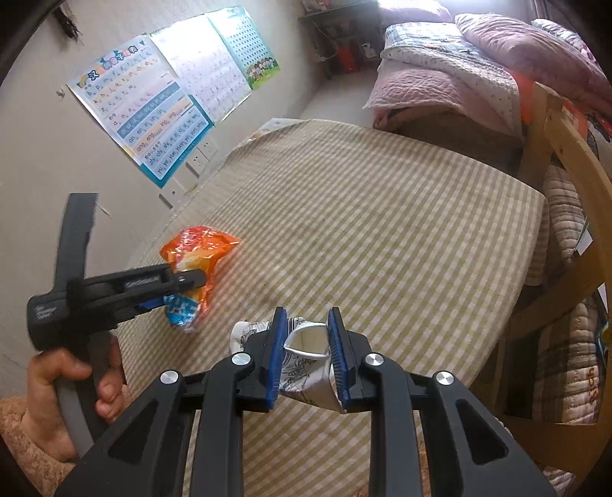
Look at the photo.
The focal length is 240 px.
distance from camera to the point at <196, 401> (cm) = 6.2
closer to viewer the point at <267, 258> vs the point at <404, 346> = point at <404, 346>
the point at <196, 401> / the point at <267, 258> distance (cm) = 20.3
nearer of the point at <179, 279> and the point at <112, 290> = point at <112, 290>
deeper object, the point at <448, 121> vs the point at <449, 392> = point at <448, 121>
